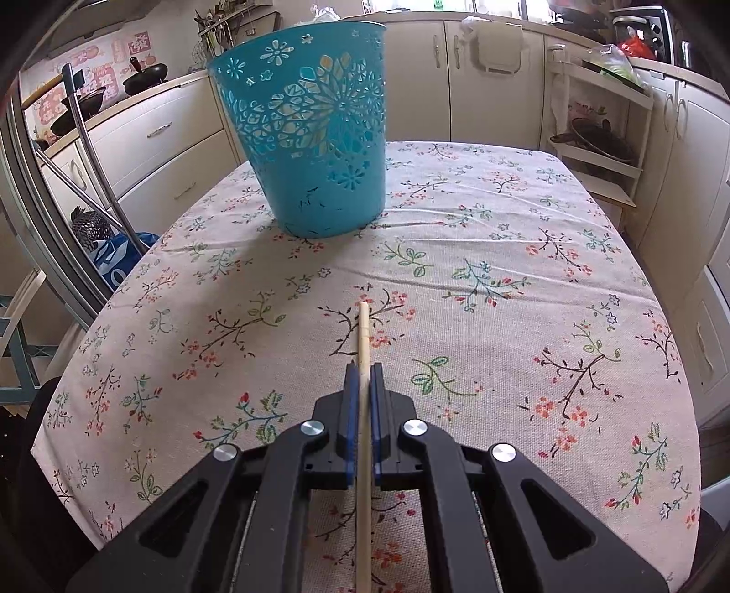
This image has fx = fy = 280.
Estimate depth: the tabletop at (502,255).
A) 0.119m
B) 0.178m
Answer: B
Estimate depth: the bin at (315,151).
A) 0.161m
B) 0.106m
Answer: A
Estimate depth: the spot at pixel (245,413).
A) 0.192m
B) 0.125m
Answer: B
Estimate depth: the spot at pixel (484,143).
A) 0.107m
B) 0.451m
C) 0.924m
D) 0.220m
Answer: C
